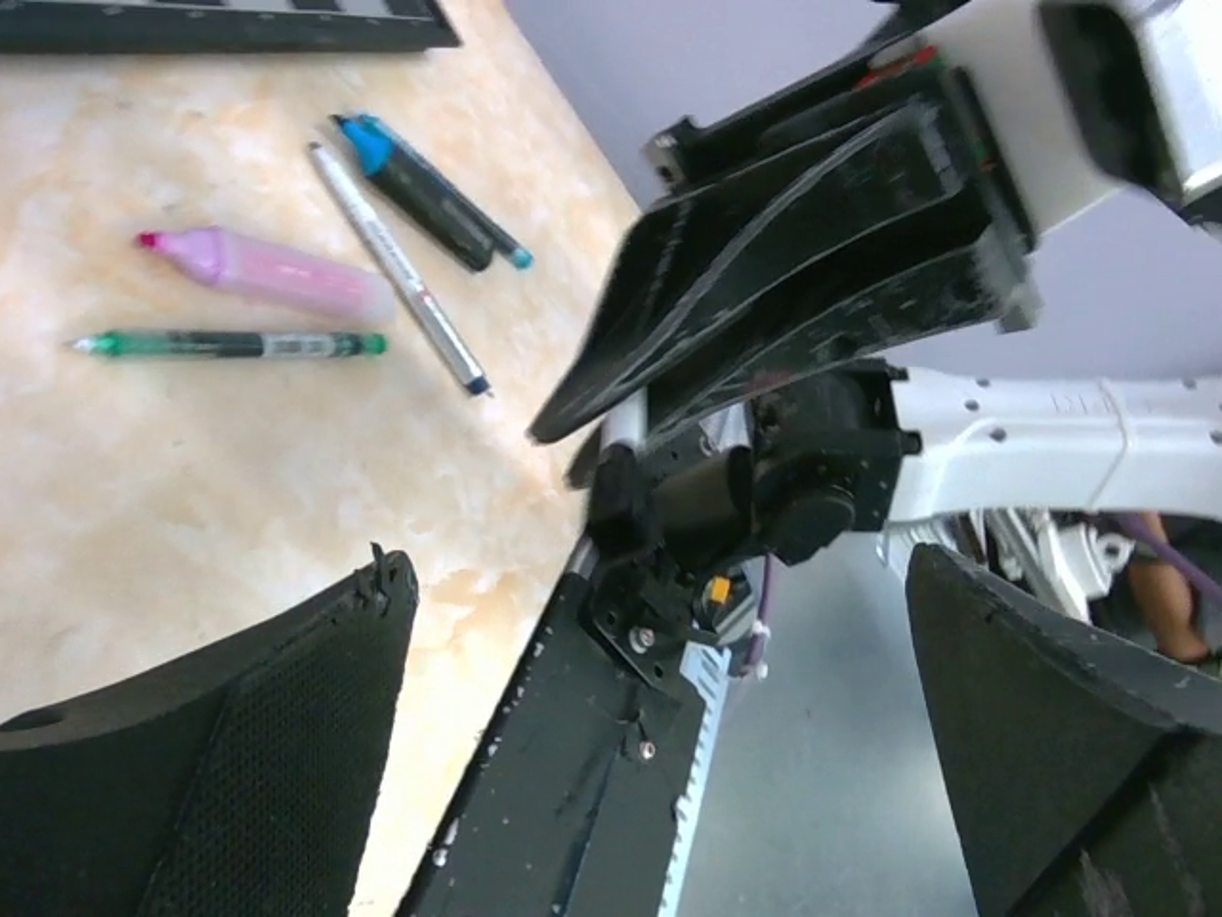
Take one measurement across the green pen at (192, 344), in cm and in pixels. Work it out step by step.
Physical span ≈ 11.8 cm
Edge pixels: (71, 344), (386, 344)
Apparent span = 386 − 71 = 315 px
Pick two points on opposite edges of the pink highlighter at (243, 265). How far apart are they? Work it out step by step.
Physical span ≈ 9.9 cm
Edge pixels: (140, 235), (395, 310)
Apparent span = √((395 − 140)² + (310 − 235)²) = 266 px
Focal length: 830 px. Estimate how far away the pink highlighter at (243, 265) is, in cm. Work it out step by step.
Depth = focal length × physical span / apparent span = 830 × 9.9 / 266 = 30.9 cm
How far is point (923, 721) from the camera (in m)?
0.713
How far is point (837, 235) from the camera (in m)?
0.195
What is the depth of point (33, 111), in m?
0.270
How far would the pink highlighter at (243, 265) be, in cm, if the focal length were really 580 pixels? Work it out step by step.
Depth = focal length × physical span / apparent span = 580 × 9.9 / 266 = 21.6 cm
